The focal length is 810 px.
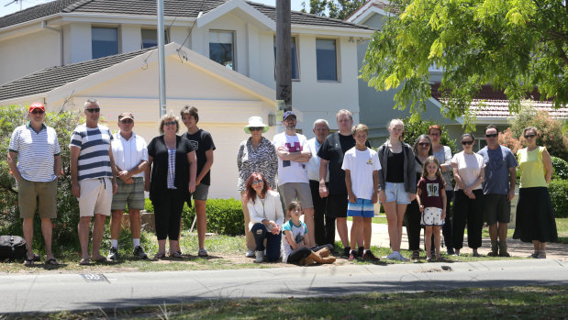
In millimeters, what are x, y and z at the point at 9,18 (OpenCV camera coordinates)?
(-10189, -5248, 29922)

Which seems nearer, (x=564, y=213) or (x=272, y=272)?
(x=272, y=272)

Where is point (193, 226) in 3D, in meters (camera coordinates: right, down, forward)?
(-1.70, 1.25, 15.09)

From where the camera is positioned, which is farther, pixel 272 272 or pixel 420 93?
pixel 420 93

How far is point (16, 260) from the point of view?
1048 cm

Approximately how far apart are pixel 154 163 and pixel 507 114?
2100 cm

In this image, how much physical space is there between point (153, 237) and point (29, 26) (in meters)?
14.5

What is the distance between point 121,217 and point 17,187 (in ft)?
4.80

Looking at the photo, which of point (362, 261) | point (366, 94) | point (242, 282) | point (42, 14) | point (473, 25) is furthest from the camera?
point (366, 94)

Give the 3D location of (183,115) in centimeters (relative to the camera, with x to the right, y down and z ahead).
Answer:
(-149, -67, 1203)

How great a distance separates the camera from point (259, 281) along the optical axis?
932cm

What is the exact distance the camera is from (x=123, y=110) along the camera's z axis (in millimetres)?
21594

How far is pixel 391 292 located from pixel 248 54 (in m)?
18.7

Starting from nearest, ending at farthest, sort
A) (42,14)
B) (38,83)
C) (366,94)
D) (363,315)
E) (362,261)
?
(363,315) → (362,261) → (38,83) → (42,14) → (366,94)

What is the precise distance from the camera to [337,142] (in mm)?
11938

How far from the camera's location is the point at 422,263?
11.3 meters

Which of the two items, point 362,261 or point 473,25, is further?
point 473,25

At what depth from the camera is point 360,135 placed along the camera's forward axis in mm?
11562

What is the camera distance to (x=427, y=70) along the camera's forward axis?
54.2 feet

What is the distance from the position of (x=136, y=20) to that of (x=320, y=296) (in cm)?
1882

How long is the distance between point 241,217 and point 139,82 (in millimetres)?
7571

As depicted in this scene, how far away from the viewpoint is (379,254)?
12.2 metres

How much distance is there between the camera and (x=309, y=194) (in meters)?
11.9
